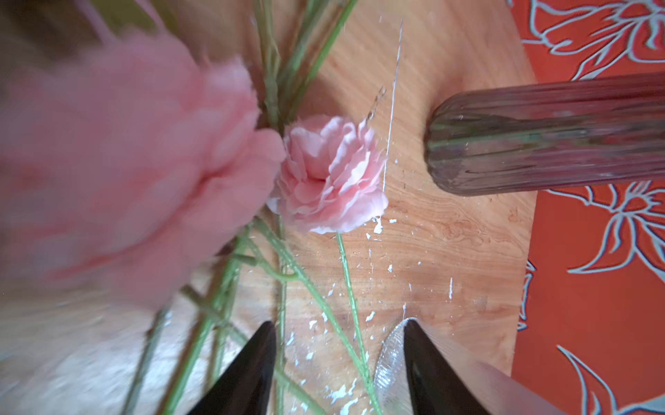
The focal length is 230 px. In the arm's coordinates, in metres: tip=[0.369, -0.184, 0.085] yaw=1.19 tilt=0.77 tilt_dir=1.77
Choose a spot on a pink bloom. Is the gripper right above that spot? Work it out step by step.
Pink bloom: at (331, 172)
Spot straight below the gripper: (266, 279)
Gap right in the picture: about 0.014 m
Gap up in the picture: about 0.062 m
Picture right, in the arm's axes = (cos(yaw), sin(yaw)) = (cos(1.19), sin(1.19)) = (0.372, 0.928)
Picture up, in the arm's axes = (-sin(yaw), cos(yaw)) = (-0.928, 0.372)
Move = gap right * picture right + gap up * picture up = 0.014 * (0.372, 0.928) + 0.062 * (-0.928, 0.372) = (-0.052, 0.036) m
Target = tip + move = (0.369, -0.184) + (-0.052, 0.036) = (0.317, -0.148) m
Distance to move = sqrt((-0.052)^2 + 0.036^2) = 0.063 m
Lined up (within 0.02 m)? 0.063 >= 0.02, so no
